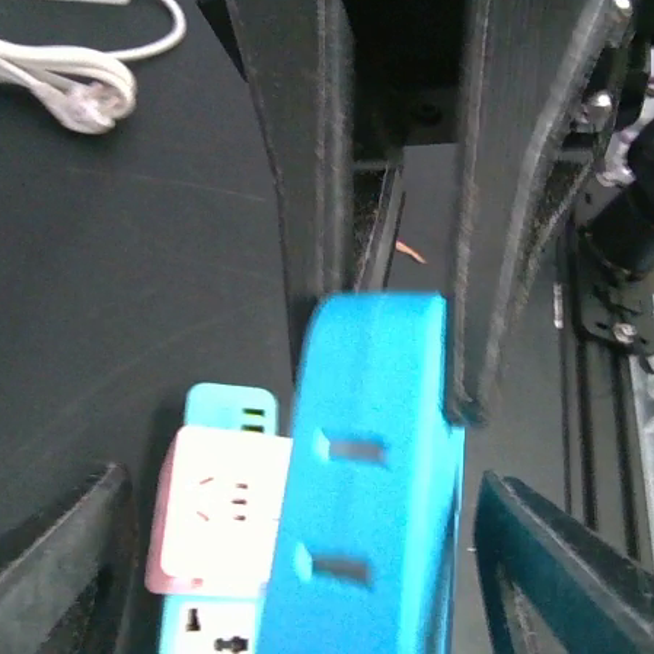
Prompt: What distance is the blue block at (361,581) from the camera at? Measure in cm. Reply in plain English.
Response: That's 6.1 centimetres.

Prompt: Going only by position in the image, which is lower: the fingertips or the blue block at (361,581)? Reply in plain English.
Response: The blue block at (361,581) is lower in the image.

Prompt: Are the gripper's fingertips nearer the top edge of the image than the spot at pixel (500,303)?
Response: No.

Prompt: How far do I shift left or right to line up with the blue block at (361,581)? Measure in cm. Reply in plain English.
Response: Roughly 0.6 centimetres right for the blue block at (361,581).

